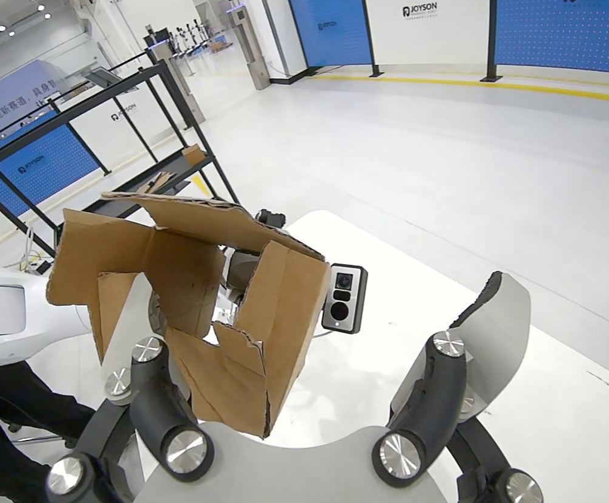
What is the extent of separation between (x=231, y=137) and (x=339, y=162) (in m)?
1.70

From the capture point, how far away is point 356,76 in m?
3.48

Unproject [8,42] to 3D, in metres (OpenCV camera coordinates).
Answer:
(-4.502, -3.182, 4.011)

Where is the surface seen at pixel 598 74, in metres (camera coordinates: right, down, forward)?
(1.988, -1.202, 1.806)

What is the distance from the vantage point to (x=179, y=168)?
1336 mm

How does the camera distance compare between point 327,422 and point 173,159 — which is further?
point 173,159

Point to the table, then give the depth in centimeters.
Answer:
(417, 283), 51.9 centimeters

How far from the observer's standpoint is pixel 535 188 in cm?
139.9

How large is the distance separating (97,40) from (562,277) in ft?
21.49

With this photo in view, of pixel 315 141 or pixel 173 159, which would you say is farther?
pixel 315 141

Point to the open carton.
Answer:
[199, 265]

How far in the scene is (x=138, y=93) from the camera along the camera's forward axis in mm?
3349

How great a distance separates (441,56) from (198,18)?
4343 mm

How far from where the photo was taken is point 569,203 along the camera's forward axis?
50.20 inches

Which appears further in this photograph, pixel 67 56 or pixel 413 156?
pixel 67 56

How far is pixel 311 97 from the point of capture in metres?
3.44

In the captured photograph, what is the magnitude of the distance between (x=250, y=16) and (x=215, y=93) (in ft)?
4.44

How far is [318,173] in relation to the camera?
2147 millimetres

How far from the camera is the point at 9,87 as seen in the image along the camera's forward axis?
3712 mm
